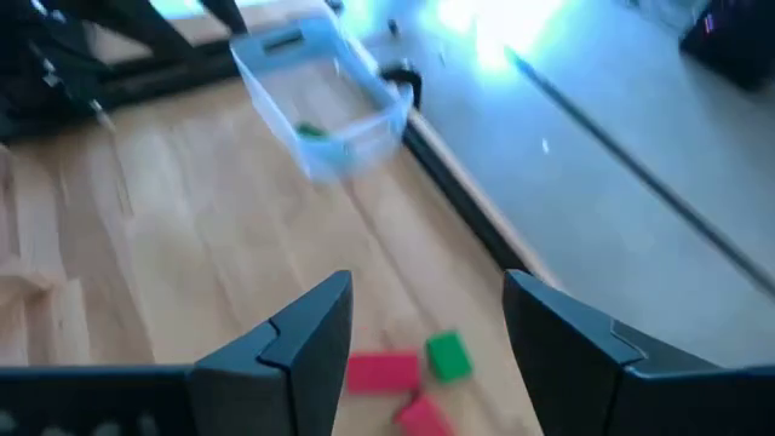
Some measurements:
**check: width of the green cube located at x=445, y=349 < 6 centimetres?**
Yep

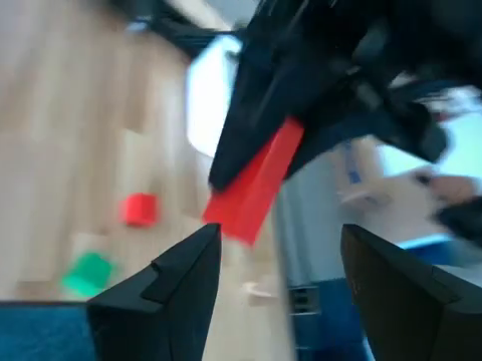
**check: width of the red block located at x=140, y=211 < 1.7 centimetres?**
Nope

